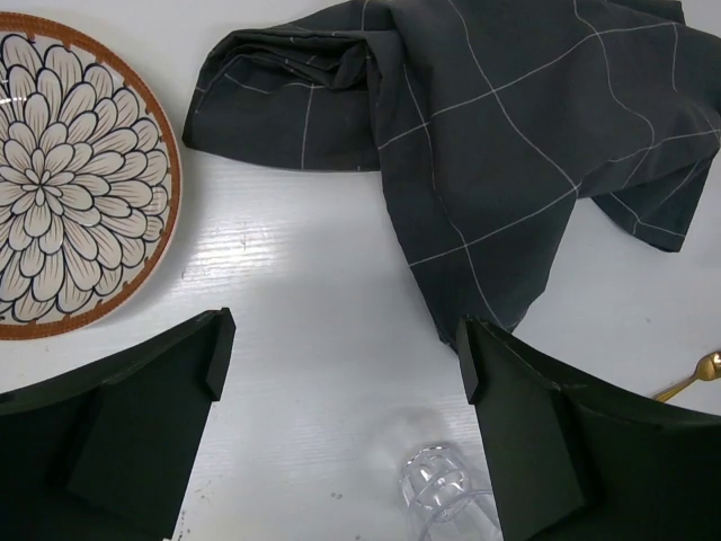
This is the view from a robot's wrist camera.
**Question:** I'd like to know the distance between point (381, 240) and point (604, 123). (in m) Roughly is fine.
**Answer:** 0.18 meters.

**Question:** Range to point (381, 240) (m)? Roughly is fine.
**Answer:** 0.35 meters.

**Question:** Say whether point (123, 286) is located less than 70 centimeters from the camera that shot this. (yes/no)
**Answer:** Yes.

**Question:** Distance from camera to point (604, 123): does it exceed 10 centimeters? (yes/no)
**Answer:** Yes.

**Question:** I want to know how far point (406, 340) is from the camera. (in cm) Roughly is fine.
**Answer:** 35 centimeters.

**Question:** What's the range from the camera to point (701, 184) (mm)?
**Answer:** 377 millimeters.

